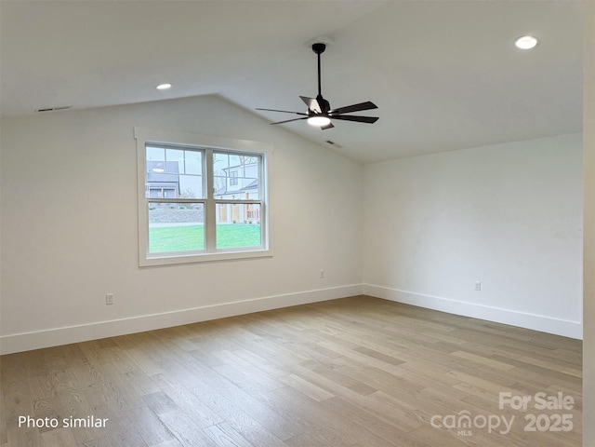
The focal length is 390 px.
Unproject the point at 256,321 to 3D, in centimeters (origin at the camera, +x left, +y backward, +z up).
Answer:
(55, -512, -129)

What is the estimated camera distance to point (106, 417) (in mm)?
2691

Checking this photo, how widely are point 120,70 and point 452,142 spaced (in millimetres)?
4092

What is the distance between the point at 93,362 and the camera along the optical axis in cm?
371

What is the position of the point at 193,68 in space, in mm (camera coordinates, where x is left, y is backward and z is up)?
(932, -3498, 1392)

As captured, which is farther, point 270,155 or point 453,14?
point 270,155

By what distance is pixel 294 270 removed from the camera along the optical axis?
6.09 m

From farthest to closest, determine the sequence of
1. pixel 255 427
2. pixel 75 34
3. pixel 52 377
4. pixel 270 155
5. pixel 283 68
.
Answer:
1. pixel 270 155
2. pixel 283 68
3. pixel 52 377
4. pixel 255 427
5. pixel 75 34

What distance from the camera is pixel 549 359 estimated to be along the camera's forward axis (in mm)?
3723

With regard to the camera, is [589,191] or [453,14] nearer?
[589,191]

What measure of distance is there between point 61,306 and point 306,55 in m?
3.70

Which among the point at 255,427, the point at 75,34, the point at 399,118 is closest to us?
the point at 75,34

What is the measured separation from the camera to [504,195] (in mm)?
4973

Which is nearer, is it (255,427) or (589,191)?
(589,191)

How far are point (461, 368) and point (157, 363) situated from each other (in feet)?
9.26

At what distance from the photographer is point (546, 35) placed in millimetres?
2850

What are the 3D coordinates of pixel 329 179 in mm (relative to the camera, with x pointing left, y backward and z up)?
(-535, -6492, 737)

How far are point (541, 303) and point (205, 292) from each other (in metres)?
4.19

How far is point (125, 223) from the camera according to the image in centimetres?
464

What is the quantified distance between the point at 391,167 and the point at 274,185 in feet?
6.55

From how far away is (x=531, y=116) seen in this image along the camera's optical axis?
414 cm

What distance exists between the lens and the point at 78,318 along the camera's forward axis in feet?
14.2

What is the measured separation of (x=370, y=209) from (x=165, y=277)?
143 inches
